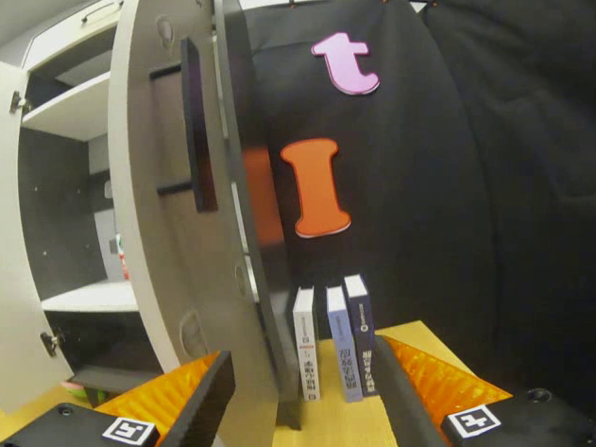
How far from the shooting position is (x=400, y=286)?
32.76 inches

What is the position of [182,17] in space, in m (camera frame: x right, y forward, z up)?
(-0.129, 0.246, 0.264)

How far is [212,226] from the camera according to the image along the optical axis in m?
0.285

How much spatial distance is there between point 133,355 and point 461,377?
738mm

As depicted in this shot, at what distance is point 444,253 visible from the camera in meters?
0.813

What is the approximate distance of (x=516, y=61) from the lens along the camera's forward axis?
0.589 meters

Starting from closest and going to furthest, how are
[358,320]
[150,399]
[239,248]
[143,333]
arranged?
[150,399] → [239,248] → [358,320] → [143,333]

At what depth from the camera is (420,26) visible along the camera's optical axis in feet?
2.499

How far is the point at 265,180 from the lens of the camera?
0.571 metres

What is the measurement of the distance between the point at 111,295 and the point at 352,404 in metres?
0.558

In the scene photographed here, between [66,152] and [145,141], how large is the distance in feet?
2.186

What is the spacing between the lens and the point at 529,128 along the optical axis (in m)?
0.632

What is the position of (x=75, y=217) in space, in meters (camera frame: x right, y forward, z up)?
(-0.568, 0.616, 0.015)

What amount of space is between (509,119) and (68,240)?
1.253 meters

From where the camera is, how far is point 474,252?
2.625 ft

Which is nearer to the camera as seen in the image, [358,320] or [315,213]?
[358,320]

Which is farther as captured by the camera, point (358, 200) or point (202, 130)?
point (358, 200)

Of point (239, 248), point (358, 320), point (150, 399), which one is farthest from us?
point (358, 320)

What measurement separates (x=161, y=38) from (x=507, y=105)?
2.975 ft

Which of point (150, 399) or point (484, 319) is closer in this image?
point (150, 399)

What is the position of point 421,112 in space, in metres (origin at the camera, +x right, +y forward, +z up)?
(0.369, 0.786, 0.371)

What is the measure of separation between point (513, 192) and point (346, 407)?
0.792 m

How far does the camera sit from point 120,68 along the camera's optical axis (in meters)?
0.146
